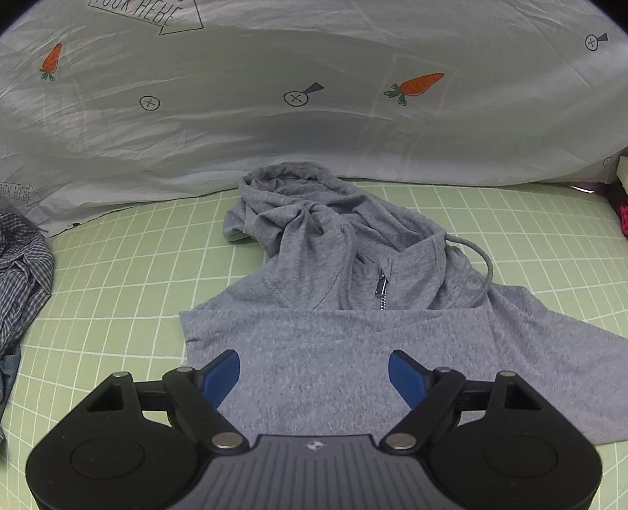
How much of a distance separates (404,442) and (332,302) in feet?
0.668

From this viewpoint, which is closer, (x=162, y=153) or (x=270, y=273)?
(x=270, y=273)

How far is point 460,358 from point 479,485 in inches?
7.78

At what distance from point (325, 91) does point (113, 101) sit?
27.7 cm

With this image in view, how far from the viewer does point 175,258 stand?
33.6cm

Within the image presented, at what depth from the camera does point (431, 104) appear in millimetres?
303

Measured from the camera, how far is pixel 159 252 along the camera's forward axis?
13.62 inches

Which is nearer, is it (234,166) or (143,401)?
(143,401)

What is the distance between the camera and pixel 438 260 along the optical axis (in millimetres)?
253

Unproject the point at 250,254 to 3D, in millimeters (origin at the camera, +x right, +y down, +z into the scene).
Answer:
(-72, -1, 329)

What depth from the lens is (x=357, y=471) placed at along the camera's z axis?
1.84 inches

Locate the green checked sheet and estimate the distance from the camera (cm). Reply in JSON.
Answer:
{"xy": [130, 275], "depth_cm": 32.7}

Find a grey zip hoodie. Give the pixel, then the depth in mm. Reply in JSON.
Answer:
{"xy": [334, 298], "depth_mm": 259}

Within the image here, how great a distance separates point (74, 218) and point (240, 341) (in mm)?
451

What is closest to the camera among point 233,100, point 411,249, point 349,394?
point 349,394

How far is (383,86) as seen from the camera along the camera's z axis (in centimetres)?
28.9

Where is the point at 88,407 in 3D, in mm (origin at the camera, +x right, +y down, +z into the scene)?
(-69, 44, 60)

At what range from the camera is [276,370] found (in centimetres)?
22.5

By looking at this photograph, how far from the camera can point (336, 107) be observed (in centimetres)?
32.0

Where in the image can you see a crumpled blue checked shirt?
(21, 275)
